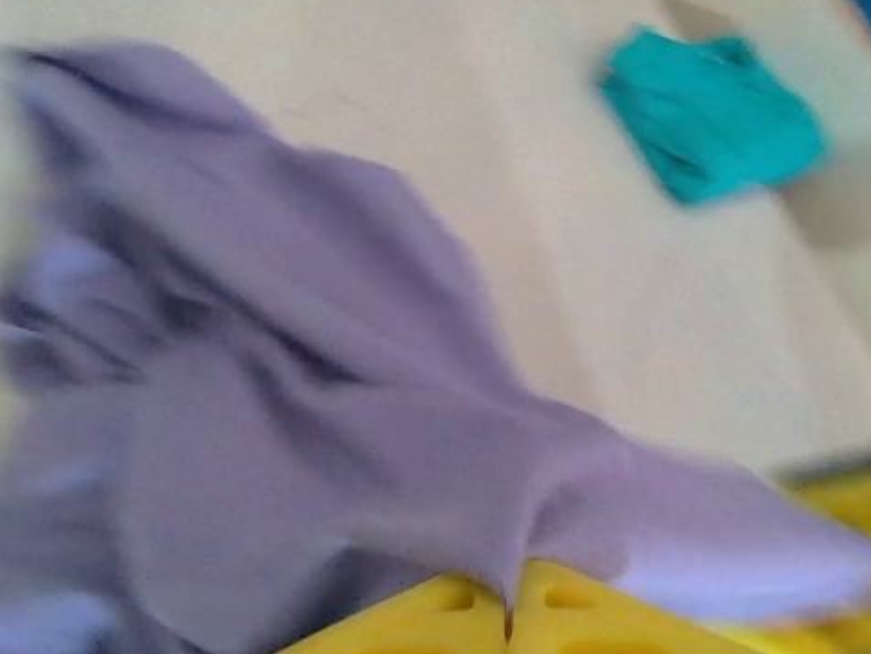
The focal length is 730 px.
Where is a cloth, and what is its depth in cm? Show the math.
Location: (713, 120)
Opposite edges: (664, 37), (758, 181)
Apparent size = √((758 − 664)² + (181 − 37)²) = 172 px
Actual size ≈ 13.8 cm
Distance = focal length × actual size / apparent size = 730 × 13.8 / 172 = 58.6 cm
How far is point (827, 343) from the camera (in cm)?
61.4
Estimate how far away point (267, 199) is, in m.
0.338
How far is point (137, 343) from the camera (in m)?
0.289
